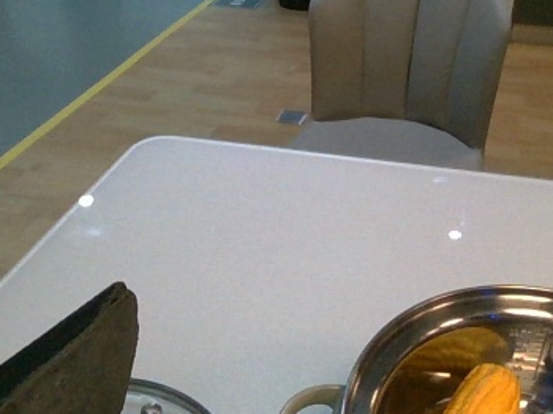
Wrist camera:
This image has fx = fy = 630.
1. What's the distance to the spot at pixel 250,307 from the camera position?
628 mm
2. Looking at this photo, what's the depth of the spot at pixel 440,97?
1501 mm
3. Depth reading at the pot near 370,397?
357 mm
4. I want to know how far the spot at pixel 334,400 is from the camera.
386 mm
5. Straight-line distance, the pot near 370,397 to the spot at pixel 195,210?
451 mm
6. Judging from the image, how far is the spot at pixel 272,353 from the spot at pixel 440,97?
1084 mm
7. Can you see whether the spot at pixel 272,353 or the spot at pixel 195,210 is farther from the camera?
the spot at pixel 195,210
